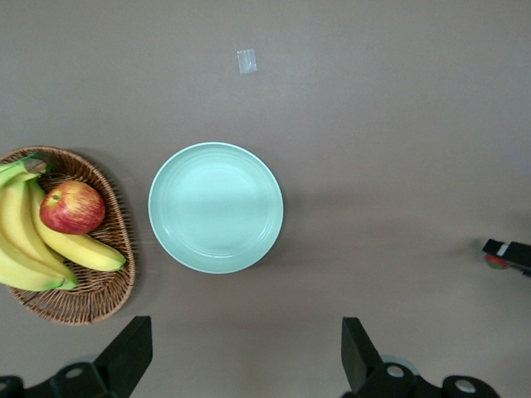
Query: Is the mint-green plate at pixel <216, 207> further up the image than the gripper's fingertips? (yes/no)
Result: Yes
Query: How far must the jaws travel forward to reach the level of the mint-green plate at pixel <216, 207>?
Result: 33.1 centimetres
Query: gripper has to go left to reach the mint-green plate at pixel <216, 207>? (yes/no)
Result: Yes
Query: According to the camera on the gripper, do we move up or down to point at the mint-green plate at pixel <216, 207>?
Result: Up
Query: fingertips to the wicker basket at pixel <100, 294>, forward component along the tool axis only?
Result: 34.2 centimetres
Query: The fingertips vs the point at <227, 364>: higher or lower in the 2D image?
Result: Higher
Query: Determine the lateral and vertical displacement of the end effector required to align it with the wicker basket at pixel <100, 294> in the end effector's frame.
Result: Left: 26.1 centimetres, then down: 11.7 centimetres
